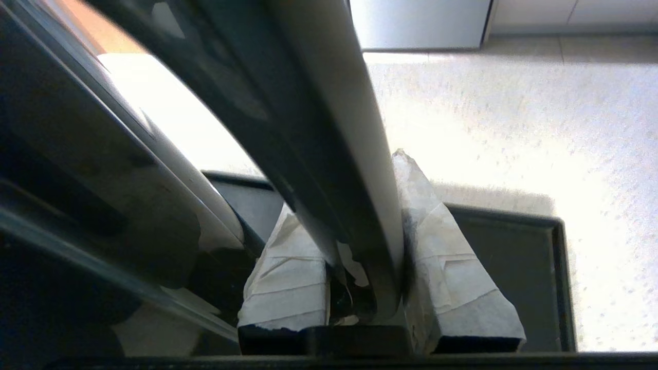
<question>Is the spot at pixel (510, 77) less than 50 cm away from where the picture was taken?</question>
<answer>yes</answer>
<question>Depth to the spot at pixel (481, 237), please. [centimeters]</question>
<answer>27.5 cm</answer>
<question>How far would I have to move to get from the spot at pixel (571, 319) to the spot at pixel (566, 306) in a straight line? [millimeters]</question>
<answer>9 mm</answer>
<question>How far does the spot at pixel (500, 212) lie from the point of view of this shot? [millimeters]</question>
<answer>280 mm</answer>
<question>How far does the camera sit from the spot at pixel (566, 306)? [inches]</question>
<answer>9.5 in</answer>
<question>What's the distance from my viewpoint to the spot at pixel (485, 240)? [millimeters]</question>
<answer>274 mm</answer>
